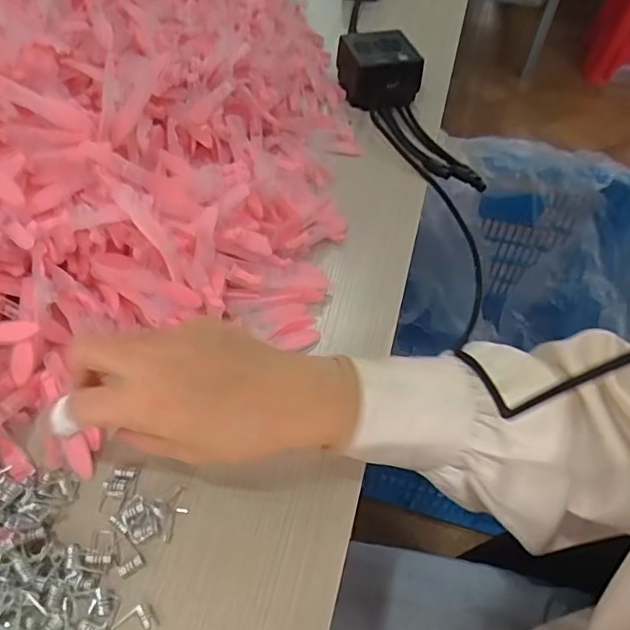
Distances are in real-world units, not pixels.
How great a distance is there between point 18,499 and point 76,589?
65 mm

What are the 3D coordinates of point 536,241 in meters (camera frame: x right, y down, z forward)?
(0.493, -0.160, 1.296)

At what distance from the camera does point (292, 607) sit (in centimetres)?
29.9

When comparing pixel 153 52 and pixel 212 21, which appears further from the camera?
pixel 212 21

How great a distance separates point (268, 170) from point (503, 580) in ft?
1.367

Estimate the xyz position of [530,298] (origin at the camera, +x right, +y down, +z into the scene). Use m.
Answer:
(0.436, -0.029, 1.170)

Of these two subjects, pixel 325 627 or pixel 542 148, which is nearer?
pixel 325 627

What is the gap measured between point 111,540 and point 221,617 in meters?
0.077

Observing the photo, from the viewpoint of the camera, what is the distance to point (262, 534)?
321 mm

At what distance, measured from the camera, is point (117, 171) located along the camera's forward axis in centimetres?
39.9

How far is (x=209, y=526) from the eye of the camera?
32.1cm

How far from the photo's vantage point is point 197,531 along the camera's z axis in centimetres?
31.9

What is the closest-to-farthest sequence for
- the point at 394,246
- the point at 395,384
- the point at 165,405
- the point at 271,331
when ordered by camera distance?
the point at 165,405 → the point at 395,384 → the point at 271,331 → the point at 394,246

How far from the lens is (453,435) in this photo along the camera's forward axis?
12.42 inches

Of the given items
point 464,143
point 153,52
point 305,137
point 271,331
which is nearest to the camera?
point 271,331

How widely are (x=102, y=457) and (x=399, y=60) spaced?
1.681 ft

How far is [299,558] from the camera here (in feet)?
1.036

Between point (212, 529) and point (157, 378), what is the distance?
0.353 ft

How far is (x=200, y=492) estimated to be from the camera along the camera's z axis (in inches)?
13.15

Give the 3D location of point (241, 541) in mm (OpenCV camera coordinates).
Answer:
(-43, 133, 318)

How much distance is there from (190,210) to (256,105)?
169mm

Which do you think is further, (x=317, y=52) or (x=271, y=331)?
(x=317, y=52)

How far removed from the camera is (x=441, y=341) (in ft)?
4.006
